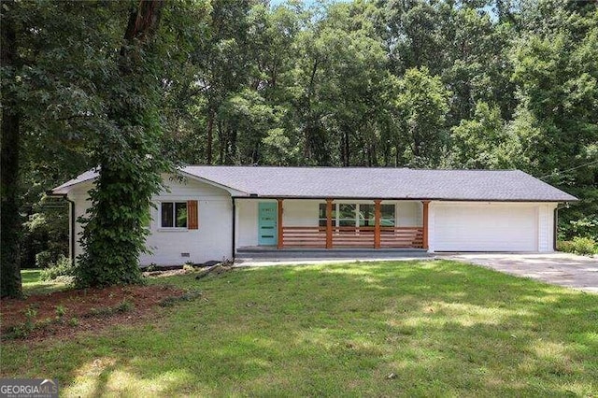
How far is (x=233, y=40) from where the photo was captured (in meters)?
26.3

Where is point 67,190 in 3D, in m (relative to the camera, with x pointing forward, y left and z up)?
(14.17, 7.71, 0.30)

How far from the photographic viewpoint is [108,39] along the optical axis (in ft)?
26.3

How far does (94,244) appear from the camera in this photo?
8.40m

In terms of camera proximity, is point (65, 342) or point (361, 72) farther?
point (361, 72)

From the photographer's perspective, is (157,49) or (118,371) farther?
(157,49)

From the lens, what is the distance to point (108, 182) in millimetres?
8461

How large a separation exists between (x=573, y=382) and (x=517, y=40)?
97.1 feet

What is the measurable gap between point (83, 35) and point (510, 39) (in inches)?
1216

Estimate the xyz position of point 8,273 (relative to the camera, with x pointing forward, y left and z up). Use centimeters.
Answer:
(852, 581, -149)

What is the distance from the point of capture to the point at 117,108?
8156 mm

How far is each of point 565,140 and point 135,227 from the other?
74.6ft

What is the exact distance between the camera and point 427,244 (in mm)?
16203

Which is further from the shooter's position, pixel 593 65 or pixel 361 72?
pixel 361 72

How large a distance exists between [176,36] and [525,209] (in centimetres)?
1451

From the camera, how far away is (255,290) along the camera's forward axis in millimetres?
8656

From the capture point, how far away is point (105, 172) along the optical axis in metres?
8.48

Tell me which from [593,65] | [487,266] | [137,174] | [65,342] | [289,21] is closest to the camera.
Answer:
[65,342]

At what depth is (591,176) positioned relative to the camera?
22.5 metres

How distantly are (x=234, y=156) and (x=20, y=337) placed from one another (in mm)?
25638

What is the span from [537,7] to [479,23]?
476 centimetres

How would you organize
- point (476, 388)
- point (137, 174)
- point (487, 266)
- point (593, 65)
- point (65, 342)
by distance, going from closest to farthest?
point (476, 388)
point (65, 342)
point (137, 174)
point (487, 266)
point (593, 65)

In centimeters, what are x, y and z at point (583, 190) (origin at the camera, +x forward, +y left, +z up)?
(2223, -1488, 46)
